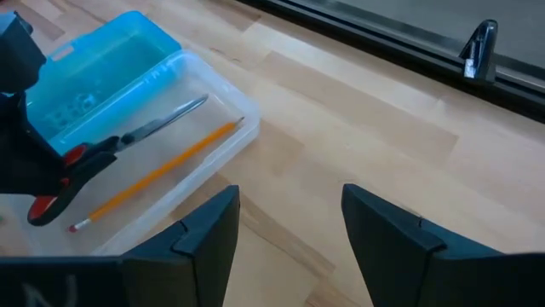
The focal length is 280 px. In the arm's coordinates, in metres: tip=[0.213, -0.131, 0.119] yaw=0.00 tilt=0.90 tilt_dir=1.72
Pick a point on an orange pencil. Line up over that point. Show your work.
Orange pencil: pixel (162, 170)
Where the gripper would land: (312, 257)
Error right in the picture: about -0.141 m
Error up in the picture: about 0.082 m
Picture right, in the arm's axes = (cos(yaw), sin(yaw)) = (cos(0.00), sin(0.00)) = (1.000, 0.000)
Picture up, in the arm's axes = (-sin(yaw), cos(yaw)) = (0.000, 1.000)
Move = error right * picture right + error up * picture up = -0.141 * (1.000, 0.000) + 0.082 * (0.000, 1.000) = (-0.141, 0.082) m
Goal = tip + move = (0.213, -0.131) + (-0.141, 0.082) = (0.072, -0.049) m
Distance to move = sqrt((-0.141)^2 + 0.082^2) = 0.163 m
Already lined up (within 0.02 m)? 0.163 >= 0.02, so no
